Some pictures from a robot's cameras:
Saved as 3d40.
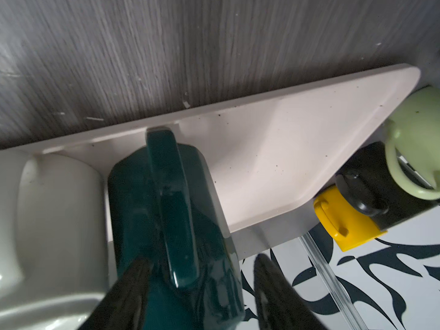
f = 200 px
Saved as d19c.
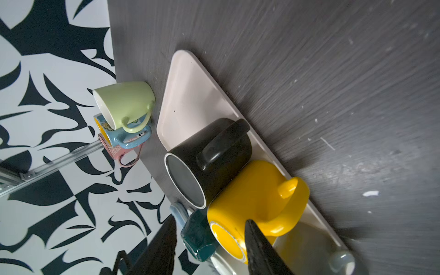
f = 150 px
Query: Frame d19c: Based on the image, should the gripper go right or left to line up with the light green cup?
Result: left
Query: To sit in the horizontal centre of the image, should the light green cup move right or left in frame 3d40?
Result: left
